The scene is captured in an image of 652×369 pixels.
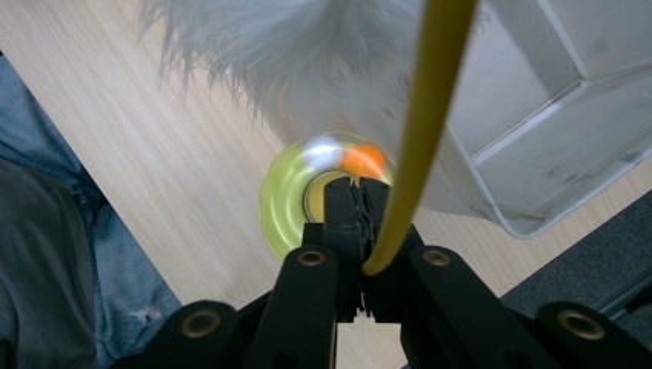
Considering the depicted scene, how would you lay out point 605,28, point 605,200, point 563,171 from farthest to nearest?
point 605,200
point 605,28
point 563,171

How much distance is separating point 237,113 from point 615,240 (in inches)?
50.67

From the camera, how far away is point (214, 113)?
38.1 cm

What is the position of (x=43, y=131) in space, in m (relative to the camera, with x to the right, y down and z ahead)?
(-0.332, -0.062, 0.391)

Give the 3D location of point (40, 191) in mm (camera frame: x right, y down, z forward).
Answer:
(-307, 8, 358)

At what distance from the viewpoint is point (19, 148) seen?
1.261 ft

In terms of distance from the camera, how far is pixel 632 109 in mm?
269

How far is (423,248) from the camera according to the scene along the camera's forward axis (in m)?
0.078

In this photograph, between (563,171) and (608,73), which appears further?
(608,73)

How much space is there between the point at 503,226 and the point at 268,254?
0.259m

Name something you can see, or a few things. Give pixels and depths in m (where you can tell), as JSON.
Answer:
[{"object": "disc", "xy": [280, 203], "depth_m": 0.167}, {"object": "feather", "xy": [308, 53]}, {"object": "thin yellow rod", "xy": [422, 131]}]

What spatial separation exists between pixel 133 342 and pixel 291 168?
38.3cm

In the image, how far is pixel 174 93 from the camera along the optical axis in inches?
14.87

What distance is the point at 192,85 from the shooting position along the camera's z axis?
1.243 feet

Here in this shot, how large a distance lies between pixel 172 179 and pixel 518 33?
0.441m

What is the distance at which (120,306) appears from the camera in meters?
0.389

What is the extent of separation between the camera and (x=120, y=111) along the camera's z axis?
0.374 m

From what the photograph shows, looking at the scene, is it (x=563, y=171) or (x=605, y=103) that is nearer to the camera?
(x=563, y=171)
